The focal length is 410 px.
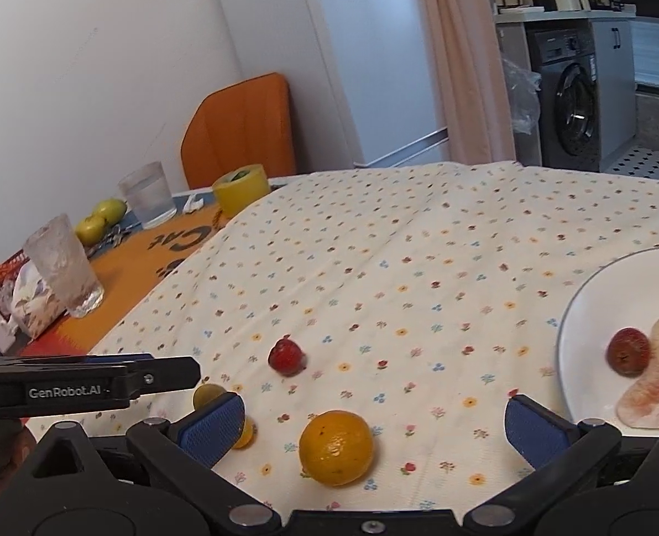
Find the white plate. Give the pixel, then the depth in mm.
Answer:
(582, 309), 198 mm

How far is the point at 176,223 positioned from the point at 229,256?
27.2 cm

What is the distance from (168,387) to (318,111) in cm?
97.5

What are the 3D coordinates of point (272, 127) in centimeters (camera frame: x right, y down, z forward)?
(-16.0, -38.1, 107.0)

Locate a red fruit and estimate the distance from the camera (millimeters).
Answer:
[626,349], 176 millimeters

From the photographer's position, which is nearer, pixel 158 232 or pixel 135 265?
pixel 135 265

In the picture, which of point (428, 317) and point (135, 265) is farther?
point (135, 265)

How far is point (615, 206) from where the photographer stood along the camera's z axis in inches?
13.10

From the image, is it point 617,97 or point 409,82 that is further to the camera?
point 617,97

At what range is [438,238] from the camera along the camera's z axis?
0.370 metres

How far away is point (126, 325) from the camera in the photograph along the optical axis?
407mm

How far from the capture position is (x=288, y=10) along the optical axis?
927 mm

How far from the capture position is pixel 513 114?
1.303 meters

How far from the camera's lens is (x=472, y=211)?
39.7cm

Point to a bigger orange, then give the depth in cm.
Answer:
(336, 447), 18.6 cm

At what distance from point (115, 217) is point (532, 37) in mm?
1488

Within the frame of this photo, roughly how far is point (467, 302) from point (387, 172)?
0.998ft

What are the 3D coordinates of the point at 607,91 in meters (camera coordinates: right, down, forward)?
(1.398, -0.958, 1.637)

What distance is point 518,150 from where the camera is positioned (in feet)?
4.629

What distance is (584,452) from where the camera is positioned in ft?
0.216
